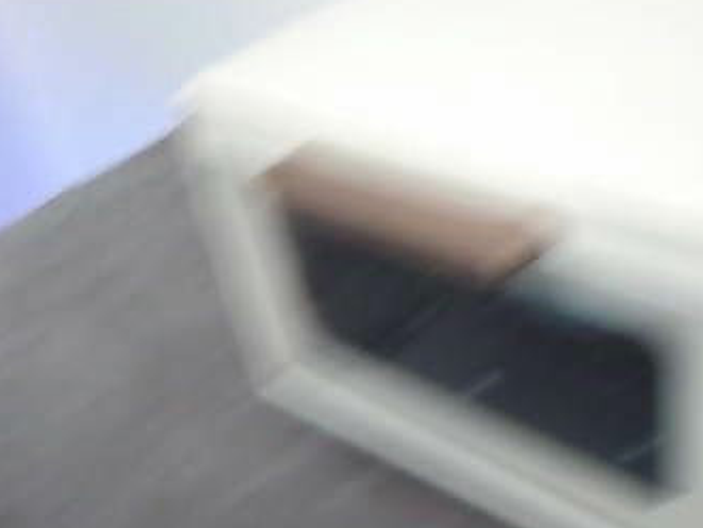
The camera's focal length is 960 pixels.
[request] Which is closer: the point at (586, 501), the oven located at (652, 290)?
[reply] oven located at (652, 290)
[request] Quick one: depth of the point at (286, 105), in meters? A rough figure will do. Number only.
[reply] 0.40
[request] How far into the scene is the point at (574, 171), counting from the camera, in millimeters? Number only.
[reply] 309
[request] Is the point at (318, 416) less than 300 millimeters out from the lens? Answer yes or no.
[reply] no
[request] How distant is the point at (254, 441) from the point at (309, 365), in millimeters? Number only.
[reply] 89
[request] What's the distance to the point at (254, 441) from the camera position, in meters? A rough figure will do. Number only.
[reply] 0.56
